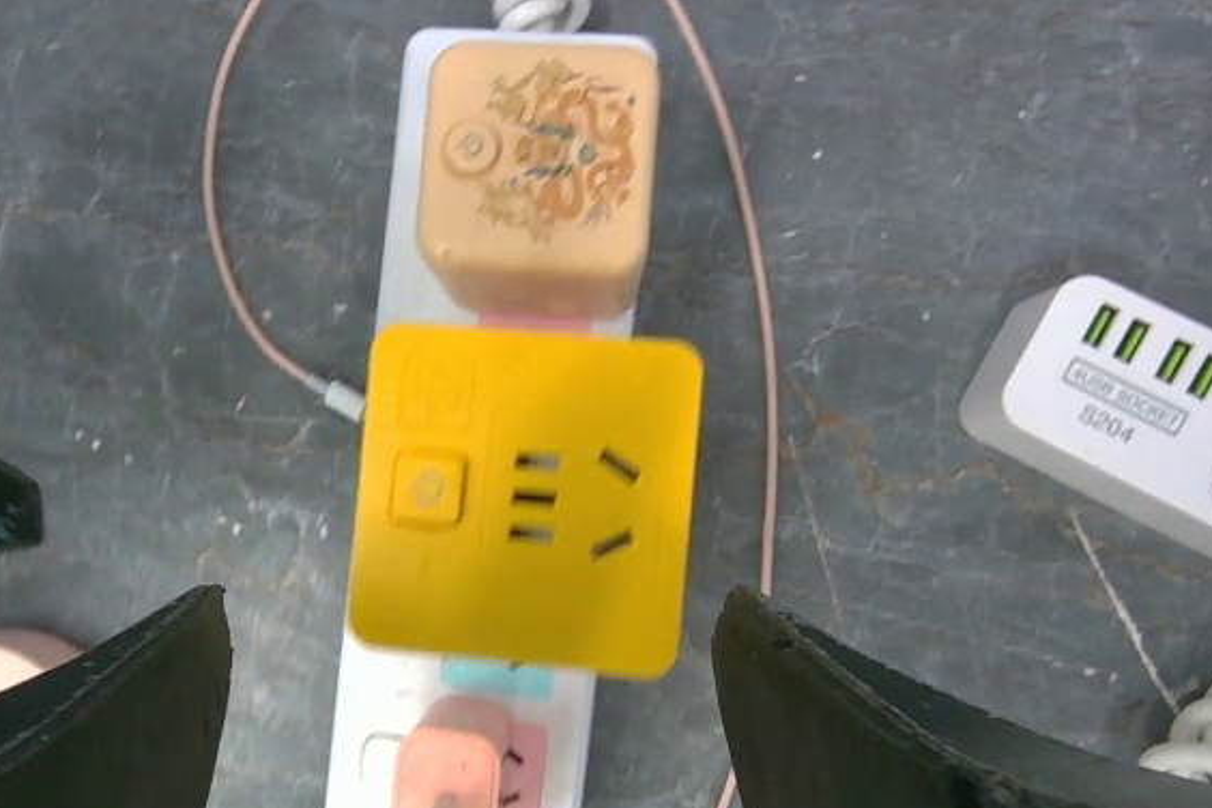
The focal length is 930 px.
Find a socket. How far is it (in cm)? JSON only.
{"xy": [1210, 441], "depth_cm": 25.6}
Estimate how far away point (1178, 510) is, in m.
0.259
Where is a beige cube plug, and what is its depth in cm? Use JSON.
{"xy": [540, 142], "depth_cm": 22.2}
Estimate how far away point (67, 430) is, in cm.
33.3
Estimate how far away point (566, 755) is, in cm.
27.7
